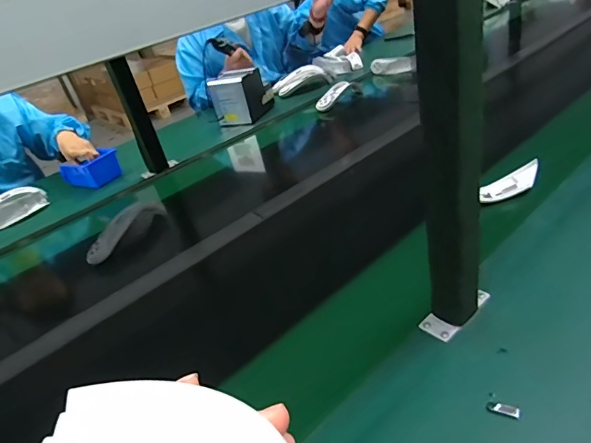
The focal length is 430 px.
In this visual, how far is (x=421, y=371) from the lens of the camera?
1.599 ft

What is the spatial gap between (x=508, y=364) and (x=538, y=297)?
0.133 m

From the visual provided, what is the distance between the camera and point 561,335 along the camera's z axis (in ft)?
1.631

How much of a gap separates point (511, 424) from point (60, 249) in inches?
62.13

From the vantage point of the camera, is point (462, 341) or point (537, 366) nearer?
point (537, 366)

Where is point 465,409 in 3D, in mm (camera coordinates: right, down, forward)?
(175, 193, 442)

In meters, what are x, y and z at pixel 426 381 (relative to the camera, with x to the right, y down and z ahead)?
(0.145, 0.177, 0.476)

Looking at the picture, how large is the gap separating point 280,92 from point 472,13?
129.3 cm

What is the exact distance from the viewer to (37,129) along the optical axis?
53.38 inches

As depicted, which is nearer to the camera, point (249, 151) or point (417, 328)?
point (417, 328)

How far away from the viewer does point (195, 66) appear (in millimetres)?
1642

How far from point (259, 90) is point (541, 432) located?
1.224m

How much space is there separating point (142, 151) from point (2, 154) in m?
0.500

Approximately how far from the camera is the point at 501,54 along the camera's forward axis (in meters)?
2.438

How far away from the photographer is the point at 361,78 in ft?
5.654

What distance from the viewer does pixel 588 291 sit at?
55.8 cm

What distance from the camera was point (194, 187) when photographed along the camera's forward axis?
181.5 centimetres

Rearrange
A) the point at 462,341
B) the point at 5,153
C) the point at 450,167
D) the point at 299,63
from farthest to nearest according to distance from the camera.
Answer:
the point at 299,63 > the point at 5,153 > the point at 462,341 > the point at 450,167

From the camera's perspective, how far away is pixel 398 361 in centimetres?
50.5

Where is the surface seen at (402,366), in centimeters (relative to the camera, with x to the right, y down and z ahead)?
(12.4, 16.7, 49.6)

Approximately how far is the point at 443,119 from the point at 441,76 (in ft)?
0.134

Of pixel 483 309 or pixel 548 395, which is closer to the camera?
pixel 548 395

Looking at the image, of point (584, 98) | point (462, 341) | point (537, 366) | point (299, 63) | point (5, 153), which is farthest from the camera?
point (299, 63)
